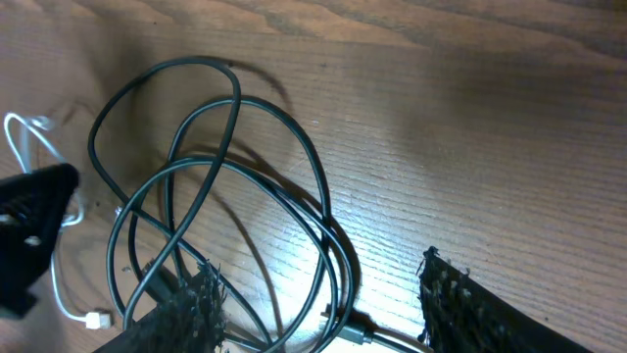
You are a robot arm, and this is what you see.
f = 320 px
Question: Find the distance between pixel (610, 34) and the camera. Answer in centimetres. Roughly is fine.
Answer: 15 cm.

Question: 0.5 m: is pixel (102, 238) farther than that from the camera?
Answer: No.

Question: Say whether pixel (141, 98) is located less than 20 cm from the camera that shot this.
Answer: No.

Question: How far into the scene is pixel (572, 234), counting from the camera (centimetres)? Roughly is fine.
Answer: 16 cm.

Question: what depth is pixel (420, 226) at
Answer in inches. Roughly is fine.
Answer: 7 in.

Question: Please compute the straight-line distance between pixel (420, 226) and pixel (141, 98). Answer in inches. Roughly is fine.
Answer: 9 in.

